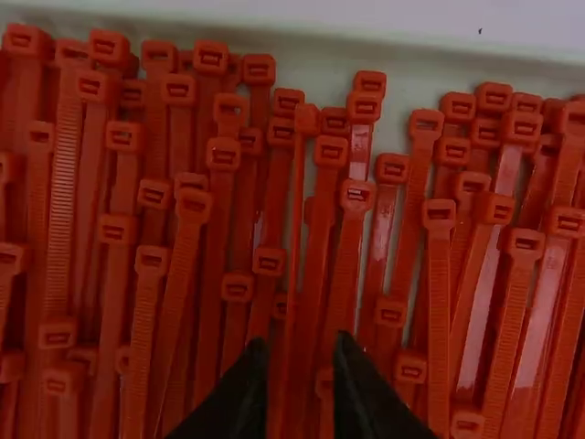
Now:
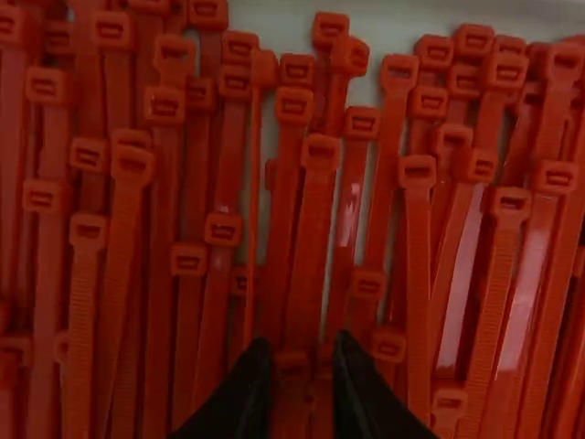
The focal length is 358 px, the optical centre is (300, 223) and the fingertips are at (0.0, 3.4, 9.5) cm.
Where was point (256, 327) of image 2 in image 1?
[293, 349]
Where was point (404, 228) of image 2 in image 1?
[426, 264]
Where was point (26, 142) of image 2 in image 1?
[100, 182]
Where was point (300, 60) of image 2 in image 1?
[339, 113]
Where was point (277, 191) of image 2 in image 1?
[313, 226]
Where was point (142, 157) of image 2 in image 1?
[202, 199]
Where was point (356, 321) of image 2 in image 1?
[379, 345]
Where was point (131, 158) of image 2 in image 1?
[193, 200]
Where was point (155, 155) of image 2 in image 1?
[213, 197]
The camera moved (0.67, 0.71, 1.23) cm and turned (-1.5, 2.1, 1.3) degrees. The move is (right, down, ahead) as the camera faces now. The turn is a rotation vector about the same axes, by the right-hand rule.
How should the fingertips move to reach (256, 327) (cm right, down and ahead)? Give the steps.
In image 1: (293, 349)
Lens distortion: small
Corrected for the turn = (293, 349) rotated by (1.5, -2.1, -1.3) degrees = (283, 339)
Parallax in x = 283 − 256 = 27 px
Pixels from centre = 283 − 300 = -17 px
Depth = (focal length × move right − pixels from centre × move ahead) ÷ parallax = (358 × 0.67 − (-17) × 1.23) ÷ 27 = (239.86 − (-20.91)) ÷ 27 = 260.77 ÷ 27 = 9.7 cm
Right of the camera = (x − centre x) × depth ÷ focal length = (256 − 300) × 9.7 ÷ 358 = -1.2 cm
Down from the camera = (y − centre y) × depth ÷ focal length = (327 − 223) × 9.7 ÷ 358 = 2.8 cm
From the fingertips = (right, down, depth) − fingertips = (-1.2, 2.8, 9.7) − (0.0, 3.4, 9.5) = (-1.2, -0.6, 0.2) cm
Would closing now pinch that exact spot? yes
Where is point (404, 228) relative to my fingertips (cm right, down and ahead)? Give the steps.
In image 1: (426, 264)
Lens distortion: small
Corrected for the turn = (426, 264) rotated by (1.5, -2.1, -1.3) degrees = (412, 251)
Parallax in y = 251 − 228 = 23 px
Pixels from centre = 251 − 223 = 28 px
Depth = (focal length × move down − pixels from centre × move ahead) ÷ parallax = (358 × 0.71 − 28 × 1.23) ÷ 23 = (254.18 − 34.44) ÷ 23 = 219.74 ÷ 23 = 9.6 cm
Right of the camera = (x − centre x) × depth ÷ focal length = (404 − 300) × 9.6 ÷ 358 = 2.8 cm
Down from the camera = (y − centre y) × depth ÷ focal length = (228 − 223) × 9.6 ÷ 358 = 0.1 cm
From the fingertips = (right, down, depth) − fingertips = (2.8, 0.1, 9.6) − (0.0, 3.4, 9.5) = (2.8, -3.3, 0.1) cm
Would closing now pinch that exact spot? no
